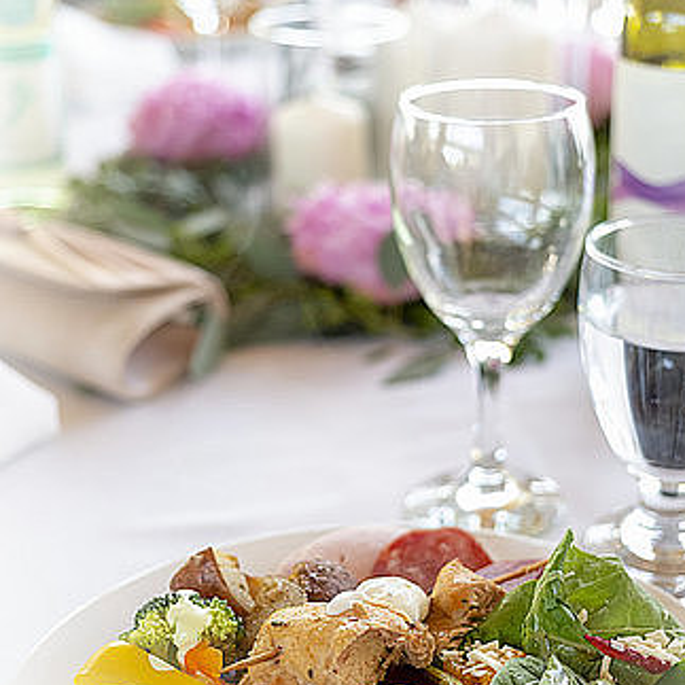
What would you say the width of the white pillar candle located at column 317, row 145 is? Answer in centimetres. Maybe 7.3 centimetres.
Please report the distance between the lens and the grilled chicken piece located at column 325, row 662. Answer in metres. Roughly 0.769 metres from the viewpoint.
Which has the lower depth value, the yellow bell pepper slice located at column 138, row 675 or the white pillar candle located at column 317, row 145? The yellow bell pepper slice.
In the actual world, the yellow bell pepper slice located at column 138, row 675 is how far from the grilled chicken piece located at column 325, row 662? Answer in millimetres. About 75 millimetres, straight-line.
